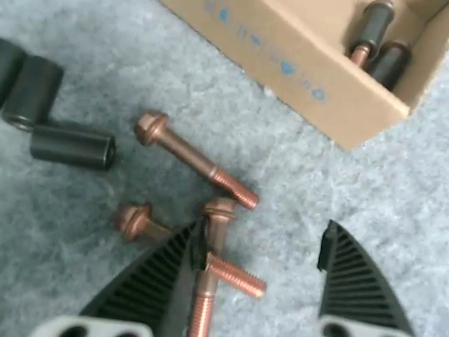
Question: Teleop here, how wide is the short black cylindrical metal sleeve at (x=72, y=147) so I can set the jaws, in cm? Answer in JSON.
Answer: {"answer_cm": 1.8}

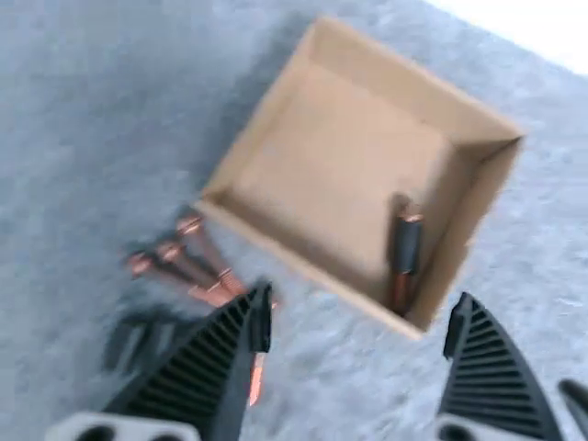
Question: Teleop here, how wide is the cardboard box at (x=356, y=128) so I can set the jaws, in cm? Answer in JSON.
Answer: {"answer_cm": 15.4}

